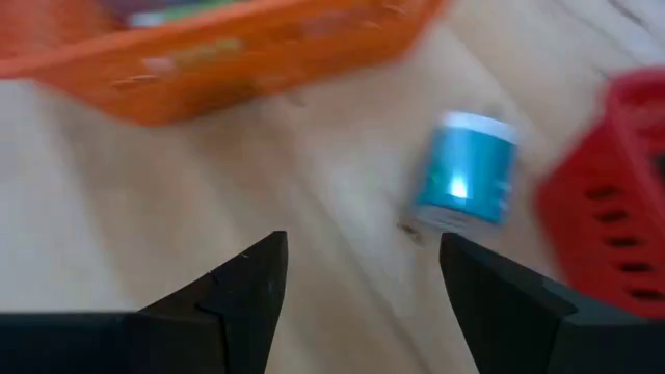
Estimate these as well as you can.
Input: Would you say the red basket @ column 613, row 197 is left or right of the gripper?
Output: right
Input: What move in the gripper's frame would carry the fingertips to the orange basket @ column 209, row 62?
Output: left: 5.3 cm, then up: 5.6 cm, then forward: 2.8 cm
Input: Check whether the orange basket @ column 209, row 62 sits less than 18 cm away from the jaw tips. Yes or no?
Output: yes
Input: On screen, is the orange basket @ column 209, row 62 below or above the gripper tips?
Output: above
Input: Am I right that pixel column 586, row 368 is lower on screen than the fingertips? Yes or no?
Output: yes
